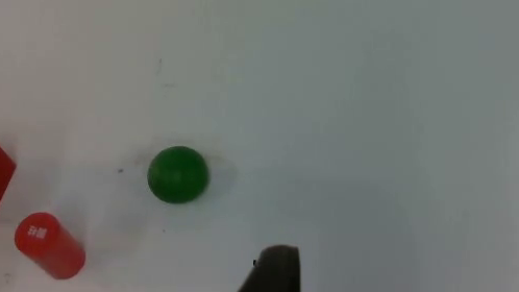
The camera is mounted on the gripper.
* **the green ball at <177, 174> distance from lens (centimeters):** 46.3
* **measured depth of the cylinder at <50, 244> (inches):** 16.2
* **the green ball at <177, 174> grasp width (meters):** 0.045
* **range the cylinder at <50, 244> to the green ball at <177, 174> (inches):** 3.7
